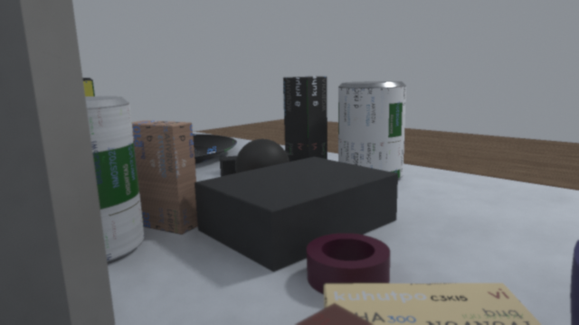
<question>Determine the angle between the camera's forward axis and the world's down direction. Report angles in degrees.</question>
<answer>77</answer>
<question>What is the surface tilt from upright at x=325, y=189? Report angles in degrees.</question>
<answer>89</answer>
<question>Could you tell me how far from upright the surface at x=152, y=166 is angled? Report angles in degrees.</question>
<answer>0</answer>
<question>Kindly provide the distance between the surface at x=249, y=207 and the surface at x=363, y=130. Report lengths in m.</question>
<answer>0.208</answer>
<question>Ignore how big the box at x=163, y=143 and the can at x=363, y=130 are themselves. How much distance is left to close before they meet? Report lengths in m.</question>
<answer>0.186</answer>
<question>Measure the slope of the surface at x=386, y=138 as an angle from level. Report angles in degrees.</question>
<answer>90</answer>
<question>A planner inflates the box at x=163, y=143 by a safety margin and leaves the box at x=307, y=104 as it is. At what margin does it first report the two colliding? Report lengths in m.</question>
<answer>0.183</answer>
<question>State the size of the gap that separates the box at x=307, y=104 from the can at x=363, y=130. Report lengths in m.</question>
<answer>0.021</answer>
